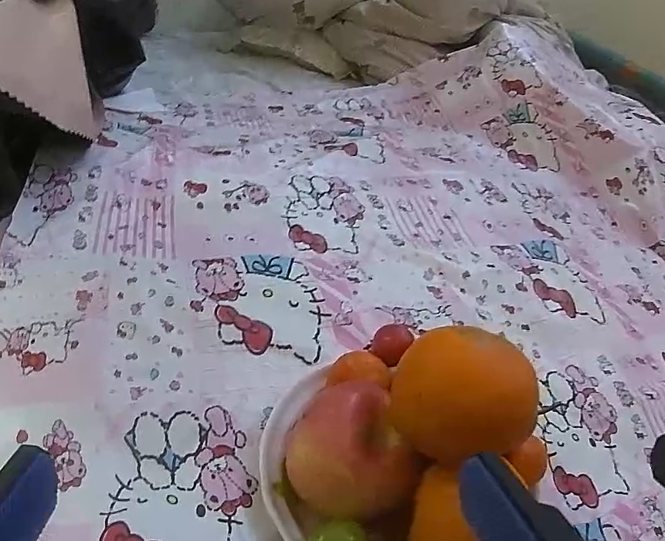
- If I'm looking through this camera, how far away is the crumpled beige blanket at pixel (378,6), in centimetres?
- approx. 90.9 centimetres
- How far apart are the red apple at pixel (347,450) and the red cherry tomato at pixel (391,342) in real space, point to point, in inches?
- approx. 4.6 inches
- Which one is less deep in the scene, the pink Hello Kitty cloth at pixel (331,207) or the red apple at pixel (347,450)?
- the red apple
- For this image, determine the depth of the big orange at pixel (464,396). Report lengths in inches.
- approx. 8.4 inches
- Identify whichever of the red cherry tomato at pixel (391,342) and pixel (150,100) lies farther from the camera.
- pixel (150,100)
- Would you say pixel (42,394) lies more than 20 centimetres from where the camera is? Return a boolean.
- true
